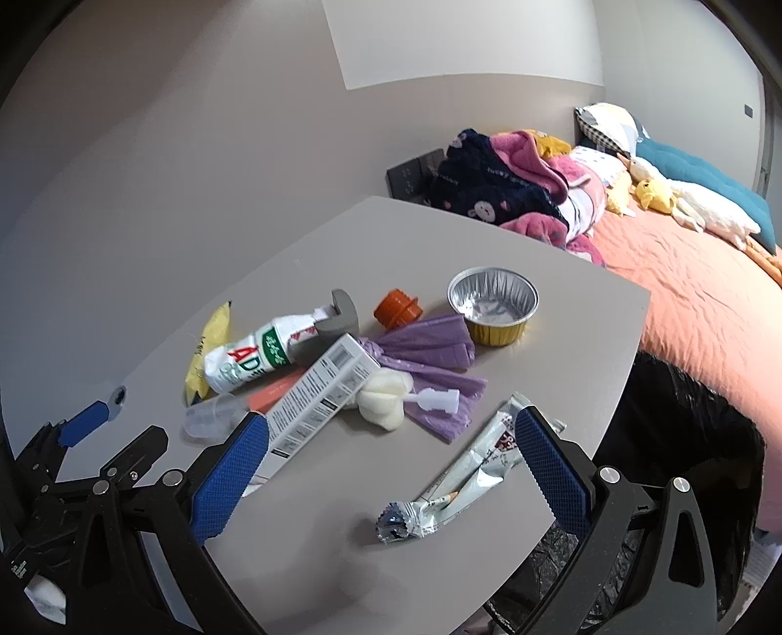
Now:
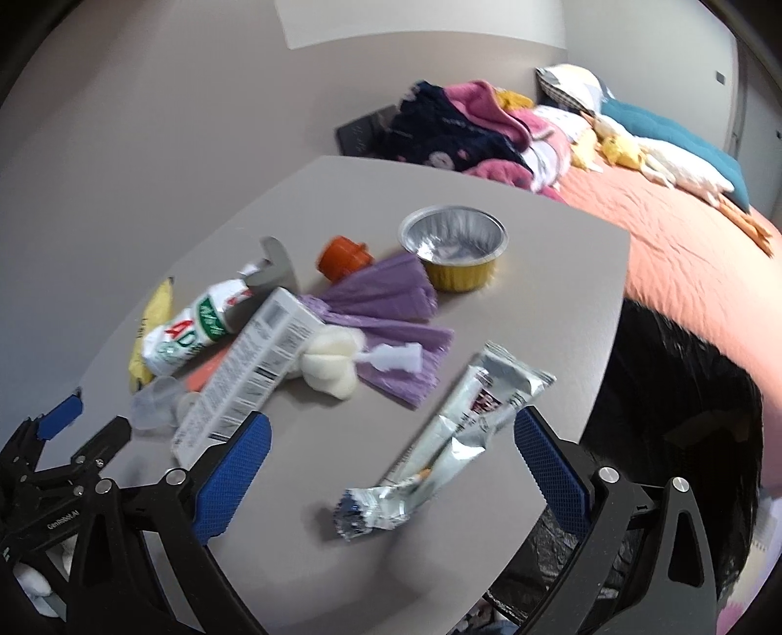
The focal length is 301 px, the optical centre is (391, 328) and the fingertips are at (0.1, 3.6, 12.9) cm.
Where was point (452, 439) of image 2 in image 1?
[478, 470]
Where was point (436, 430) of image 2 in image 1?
[466, 461]
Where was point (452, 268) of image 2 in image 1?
[490, 327]
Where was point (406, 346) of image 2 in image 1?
[448, 391]
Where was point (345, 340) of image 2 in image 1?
[398, 382]
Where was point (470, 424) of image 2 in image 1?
[494, 459]
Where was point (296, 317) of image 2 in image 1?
[360, 361]
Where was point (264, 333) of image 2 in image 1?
[330, 371]
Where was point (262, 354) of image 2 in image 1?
[328, 389]
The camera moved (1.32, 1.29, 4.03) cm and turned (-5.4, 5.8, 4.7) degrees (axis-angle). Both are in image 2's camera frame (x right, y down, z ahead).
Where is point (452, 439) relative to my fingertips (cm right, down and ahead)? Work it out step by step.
Match in image 1: (478, 470)
Lens distortion: too large to triangulate
Estimated depth ≈ 15.5 cm
Right of the camera ≈ 3.4 cm
Down from the camera ≈ 6.1 cm
From the fingertips = (right, down, depth) - fingertips = (3.4, 6.1, 15.5) - (0.1, 3.6, 12.9) = (3.3, 2.5, 2.6) cm
Between the fingers? no
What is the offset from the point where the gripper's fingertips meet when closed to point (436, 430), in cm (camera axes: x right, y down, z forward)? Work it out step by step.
Match in image 1: (466, 461)
Lens distortion: small
Corrected for the turn = (466, 461) rotated by (5.4, -5.8, -4.7) degrees = (441, 421)
Parallax in y = 421 - 430 = -9 px, too small to triangulate
Estimated depth ≈ 16.5 cm
Right of the camera ≈ 2.6 cm
Down from the camera ≈ 5.8 cm
From the fingertips = (right, down, depth) - fingertips = (2.6, 5.8, 16.5) - (0.1, 3.6, 12.9) = (2.5, 2.2, 3.6) cm
Between the fingers? no
